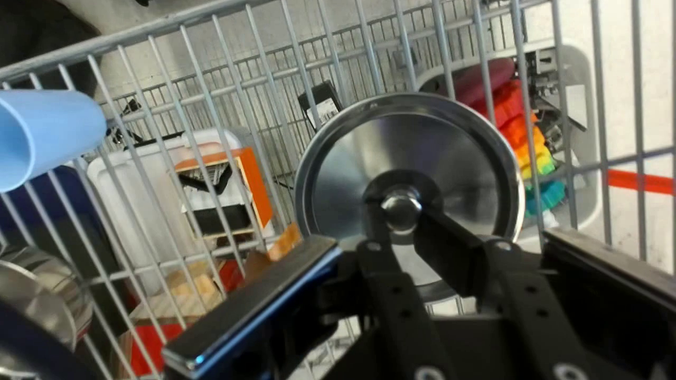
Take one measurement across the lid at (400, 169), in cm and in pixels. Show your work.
Real span ~ 10.2 cm
Opposite edges: (296, 175), (516, 163)
Apparent span = sqrt((516 - 296)**2 + (175 - 163)**2) = 220 px
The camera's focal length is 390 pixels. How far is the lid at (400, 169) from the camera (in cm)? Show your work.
Depth = focal length * real span / apparent span = 390 * 10.2 / 220 = 18.1 cm
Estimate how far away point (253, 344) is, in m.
0.088
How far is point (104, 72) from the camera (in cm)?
95.5
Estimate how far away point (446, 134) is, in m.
0.179
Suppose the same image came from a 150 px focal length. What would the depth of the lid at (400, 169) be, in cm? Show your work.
Depth = focal length * real span / apparent span = 150 * 10.2 / 220 = 7.0 cm
